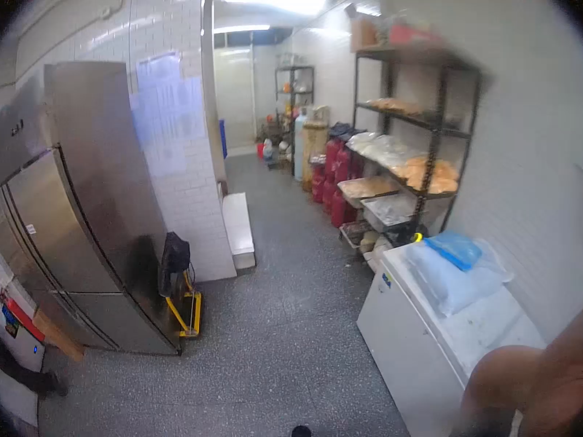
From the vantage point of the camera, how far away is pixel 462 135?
1.059 metres

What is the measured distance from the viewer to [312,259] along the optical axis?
7.511ft

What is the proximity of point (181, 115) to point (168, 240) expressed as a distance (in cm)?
80.6

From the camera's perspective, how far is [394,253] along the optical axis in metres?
1.098

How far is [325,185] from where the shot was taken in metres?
2.732

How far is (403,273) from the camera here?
3.292ft

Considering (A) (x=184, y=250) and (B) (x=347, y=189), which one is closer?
(A) (x=184, y=250)

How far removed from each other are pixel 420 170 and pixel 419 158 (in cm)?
19.6

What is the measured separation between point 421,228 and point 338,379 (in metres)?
1.228

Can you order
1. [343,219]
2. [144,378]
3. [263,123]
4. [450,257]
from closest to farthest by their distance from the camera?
[450,257] → [144,378] → [343,219] → [263,123]

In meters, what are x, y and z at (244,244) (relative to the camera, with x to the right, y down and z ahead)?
(-0.474, 0.262, 2.243)

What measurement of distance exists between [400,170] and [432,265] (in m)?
0.763

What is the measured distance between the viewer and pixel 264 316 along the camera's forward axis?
5.588 feet

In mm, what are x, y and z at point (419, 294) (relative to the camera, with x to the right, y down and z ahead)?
(593, 352, 877)

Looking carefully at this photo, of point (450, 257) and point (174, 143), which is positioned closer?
point (450, 257)

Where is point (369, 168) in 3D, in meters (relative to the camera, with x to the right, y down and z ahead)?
(0.805, -0.523, 2.196)

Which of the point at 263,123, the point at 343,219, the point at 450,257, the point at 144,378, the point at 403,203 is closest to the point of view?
the point at 450,257

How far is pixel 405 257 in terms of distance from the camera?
1.023 m

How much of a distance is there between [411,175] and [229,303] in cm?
172.9

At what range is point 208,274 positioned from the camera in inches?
68.60

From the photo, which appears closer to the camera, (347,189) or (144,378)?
(144,378)

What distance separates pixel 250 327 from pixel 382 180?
6.200ft

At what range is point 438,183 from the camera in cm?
121.1
